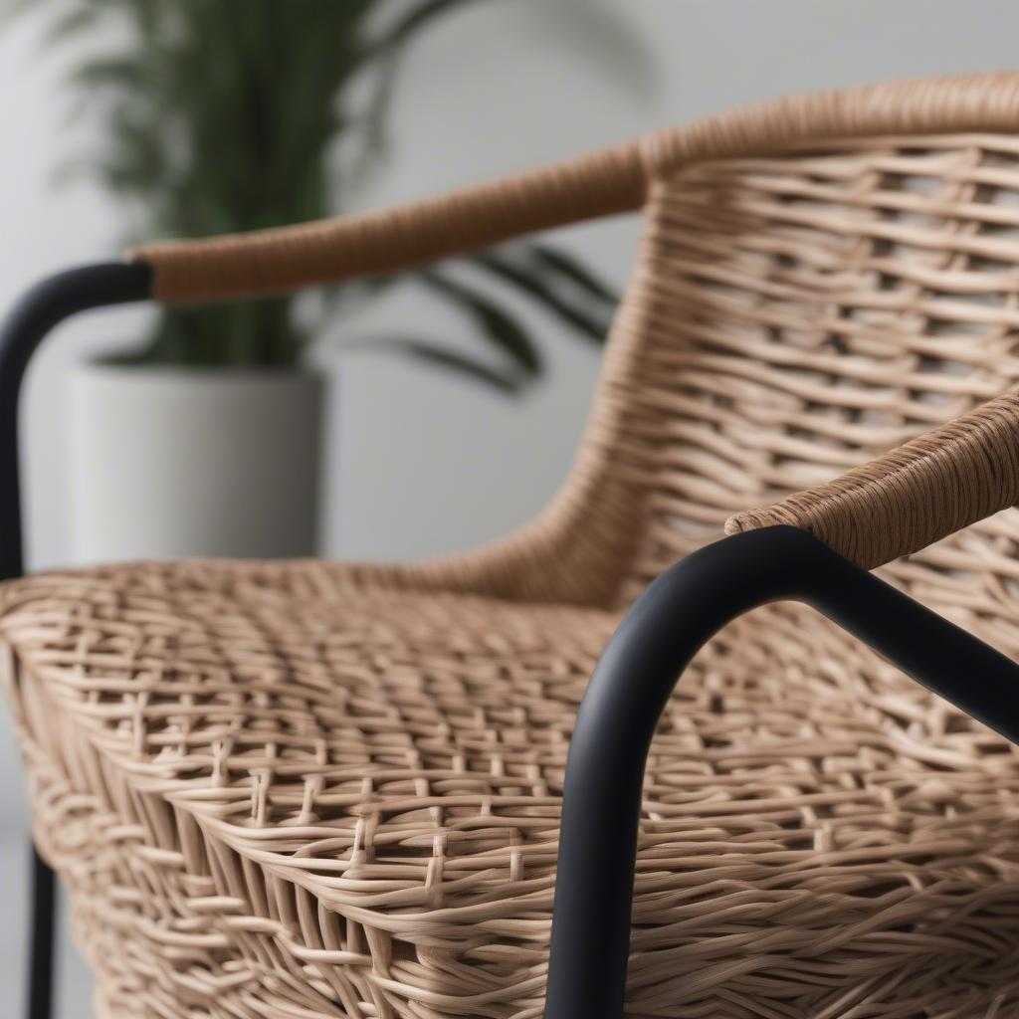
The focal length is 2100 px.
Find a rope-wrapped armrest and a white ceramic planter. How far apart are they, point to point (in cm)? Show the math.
Rope-wrapped armrest: pixel (394, 234), depth ≈ 145.2 cm
White ceramic planter: pixel (194, 463), depth ≈ 201.7 cm
Offset in the image plane ≈ 26.7 cm
Depth offset = 201.7 - 145.2 = 56.5 cm
Straight-line distance = √(offset in the image plane² + depth offset²) = √(26.7² + 56.5²) = 62.5 cm
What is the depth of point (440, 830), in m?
1.082
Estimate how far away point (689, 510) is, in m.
1.463
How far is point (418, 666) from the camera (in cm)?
127.0
